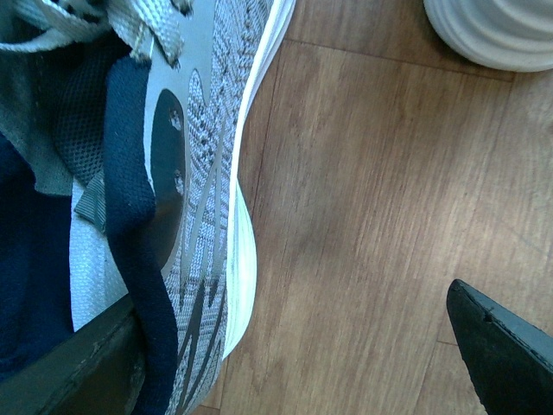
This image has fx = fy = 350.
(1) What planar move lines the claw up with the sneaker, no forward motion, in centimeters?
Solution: Left by 3.2 cm; up by 5.4 cm
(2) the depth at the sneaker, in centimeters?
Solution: 6.3 cm
